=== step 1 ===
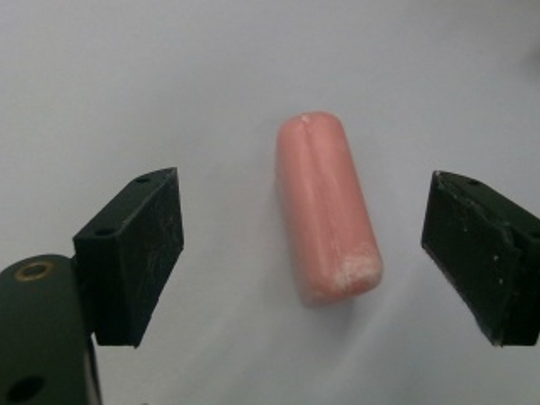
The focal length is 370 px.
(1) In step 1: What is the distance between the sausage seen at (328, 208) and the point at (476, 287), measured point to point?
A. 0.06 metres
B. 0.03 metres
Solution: A. 0.06 metres
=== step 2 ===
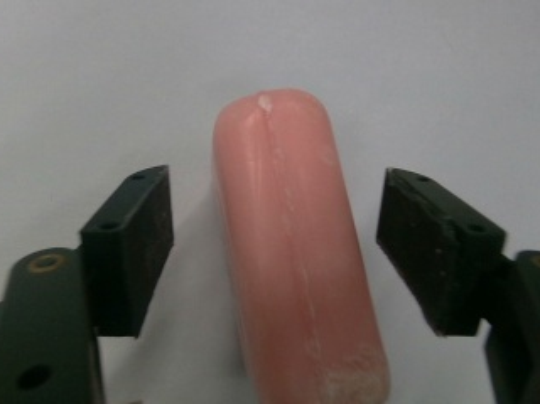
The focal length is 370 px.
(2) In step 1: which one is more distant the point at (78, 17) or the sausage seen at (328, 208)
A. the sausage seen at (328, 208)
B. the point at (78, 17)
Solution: B. the point at (78, 17)
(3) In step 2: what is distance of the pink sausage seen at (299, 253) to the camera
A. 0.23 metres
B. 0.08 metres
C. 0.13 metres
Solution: B. 0.08 metres
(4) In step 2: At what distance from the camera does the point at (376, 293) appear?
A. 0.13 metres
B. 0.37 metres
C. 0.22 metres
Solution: A. 0.13 metres
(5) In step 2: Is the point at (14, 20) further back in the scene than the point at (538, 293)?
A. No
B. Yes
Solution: B. Yes
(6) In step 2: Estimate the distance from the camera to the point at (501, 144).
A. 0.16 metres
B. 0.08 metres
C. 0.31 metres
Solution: A. 0.16 metres
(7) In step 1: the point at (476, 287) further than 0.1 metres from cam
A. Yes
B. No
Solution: B. No
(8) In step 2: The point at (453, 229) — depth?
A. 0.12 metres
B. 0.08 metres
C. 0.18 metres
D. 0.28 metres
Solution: B. 0.08 metres
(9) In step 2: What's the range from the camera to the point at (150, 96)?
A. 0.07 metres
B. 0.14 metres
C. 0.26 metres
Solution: B. 0.14 metres
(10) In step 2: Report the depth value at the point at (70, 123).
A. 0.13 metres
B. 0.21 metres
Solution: A. 0.13 metres
